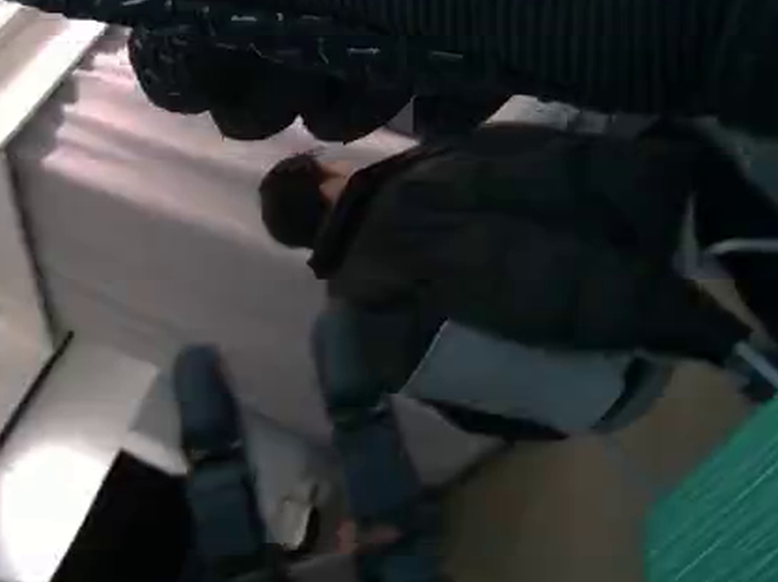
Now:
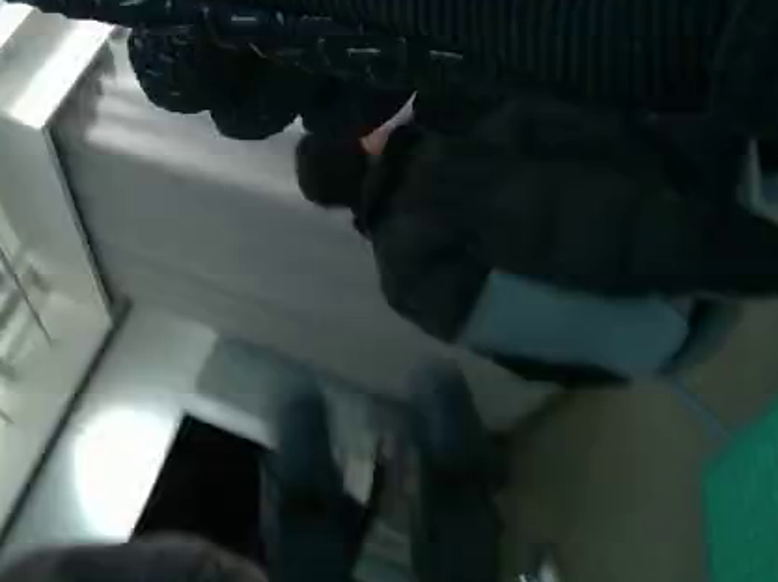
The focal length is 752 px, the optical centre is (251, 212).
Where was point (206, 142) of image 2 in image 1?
[166, 176]
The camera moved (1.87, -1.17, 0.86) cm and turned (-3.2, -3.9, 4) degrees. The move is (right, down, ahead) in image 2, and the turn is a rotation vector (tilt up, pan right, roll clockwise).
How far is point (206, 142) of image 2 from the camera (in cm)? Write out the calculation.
In image 1: (166, 176)
Lens distortion: small
With the camera's turn undone = (166, 176) rotated by (3.2, 3.9, -4) degrees = (213, 138)
Disparity in x = 213 - 206 = 7 px, too small to triangulate
Estimated depth ≈ 213.6 cm
